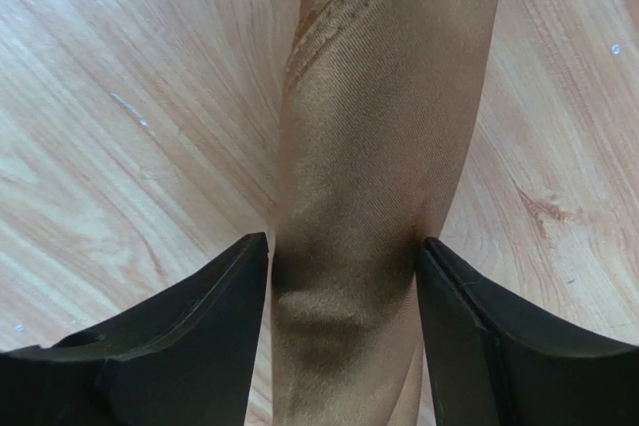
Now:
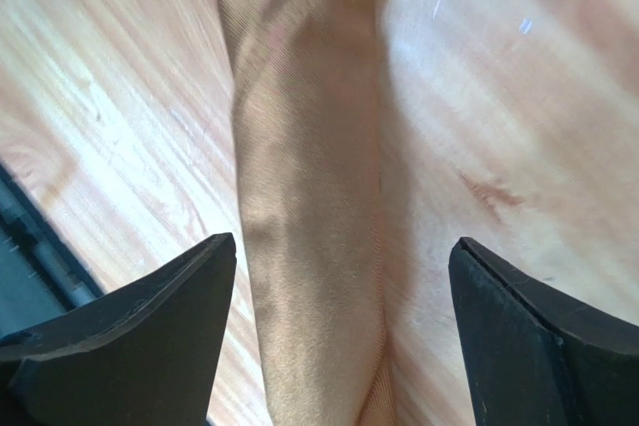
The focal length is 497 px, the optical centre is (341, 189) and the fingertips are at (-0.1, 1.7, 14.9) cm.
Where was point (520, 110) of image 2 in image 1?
[591, 129]
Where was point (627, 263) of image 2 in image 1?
[630, 263]
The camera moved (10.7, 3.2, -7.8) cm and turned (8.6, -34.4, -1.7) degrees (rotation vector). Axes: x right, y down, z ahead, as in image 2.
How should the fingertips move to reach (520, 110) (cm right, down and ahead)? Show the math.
In image 1: (591, 129)
Lens distortion: small
Corrected for the turn = (591, 129) rotated by (-8.6, 34.4, 1.7) degrees = (1236, 209)
Disparity in x = 1236 - 520 = 716 px
Pixels from centre = 1236 - 341 = 895 px
Depth = (focal length * move right - pixels from centre * move ahead) / disparity = (497 * 10.7 - 895 * (-7.8)) / 716 = (5317.9 - (-6981)) / 716 = 12298.9 / 716 = 17.2 cm
Right of the camera = (x - centre x) * depth / focal length = (520 - 341) * 17.2 / 497 = 6.2 cm
Down from the camera = (y - centre y) * depth / focal length = (110 - 189) * 17.2 / 497 = -2.7 cm
Offset = (right, down, depth) - fingertips = (6.2, -2.7, 17.2) - (-0.1, 1.7, 14.9) = (6.3, -4.4, 2.3) cm
Between the fingers? no
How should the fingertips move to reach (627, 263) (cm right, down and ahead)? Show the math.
In image 1: (630, 263)
Lens distortion: small
Corrected for the turn = (630, 263) rotated by (-8.6, 34.4, 1.7) degrees = (1438, 495)
Disparity in x = 1438 - 627 = 811 px
Pixels from centre = 1438 - 341 = 1097 px
Depth = (focal length * move right - pixels from centre * move ahead) / disparity = (497 * 10.7 - 1097 * (-7.8)) / 811 = (5317.9 - (-8556.6)) / 811 = 13874.5 / 811 = 17.1 cm
Right of the camera = (x - centre x) * depth / focal length = (627 - 341) * 17.1 / 497 = 9.8 cm
Down from the camera = (y - centre y) * depth / focal length = (263 - 189) * 17.1 / 497 = 2.5 cm
Offset = (right, down, depth) - fingertips = (9.8, 2.5, 17.1) - (-0.1, 1.7, 14.9) = (9.9, 0.8, 2.2) cm
Between the fingers? no
